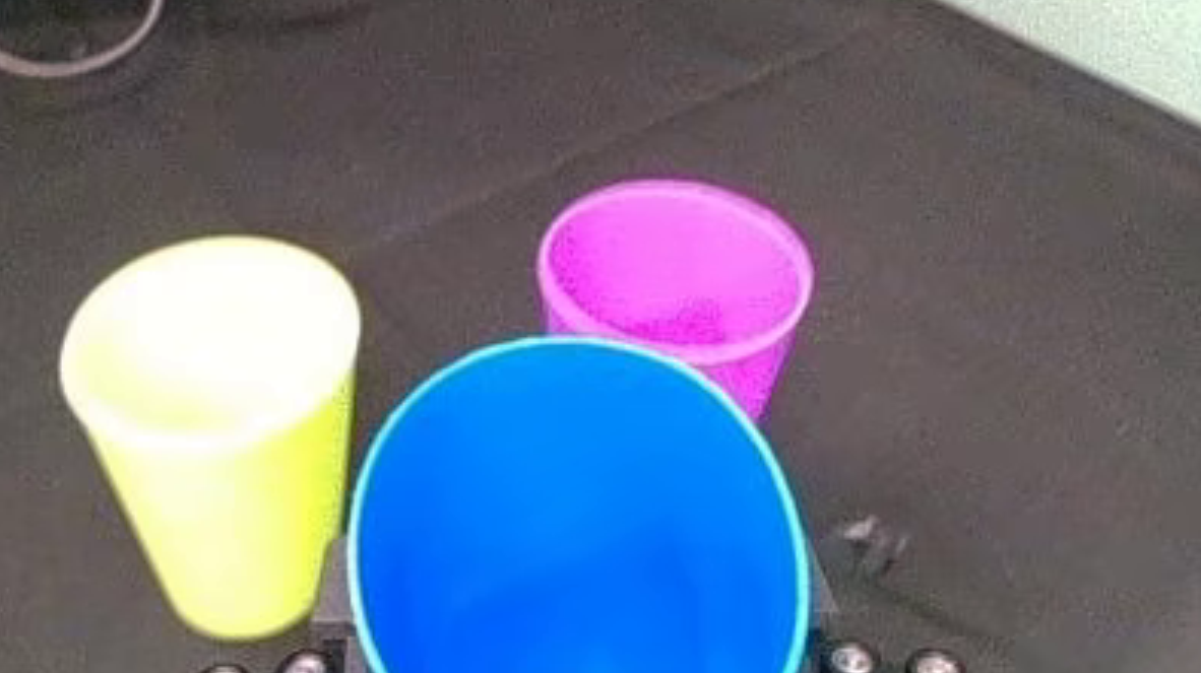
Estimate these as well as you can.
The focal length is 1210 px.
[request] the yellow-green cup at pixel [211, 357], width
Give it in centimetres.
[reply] 5.3 cm wide.
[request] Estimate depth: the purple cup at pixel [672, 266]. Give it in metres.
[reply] The camera is 0.322 m from the purple cup at pixel [672, 266].
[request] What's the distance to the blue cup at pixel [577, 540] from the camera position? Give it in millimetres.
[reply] Looks like 189 mm.
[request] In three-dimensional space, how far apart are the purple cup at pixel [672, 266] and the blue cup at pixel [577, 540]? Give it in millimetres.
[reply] About 142 mm.
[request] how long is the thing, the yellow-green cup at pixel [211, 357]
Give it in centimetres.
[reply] 9.7 cm or so.
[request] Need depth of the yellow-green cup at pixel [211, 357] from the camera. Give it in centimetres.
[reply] Estimated at 28.5 cm.
